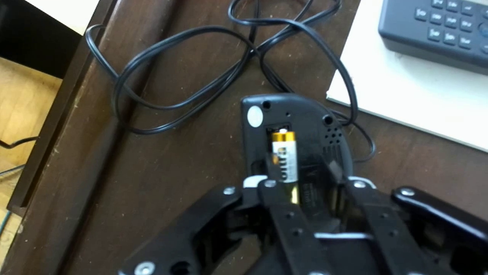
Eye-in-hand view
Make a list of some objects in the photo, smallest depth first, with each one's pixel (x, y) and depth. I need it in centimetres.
- gold and white battery: [284, 141]; 16.9 cm
- black plastic device: [321, 141]; 17.4 cm
- black plastic device: [454, 33]; 17.5 cm
- white board: [450, 103]; 20.2 cm
- black cable: [372, 144]; 21.0 cm

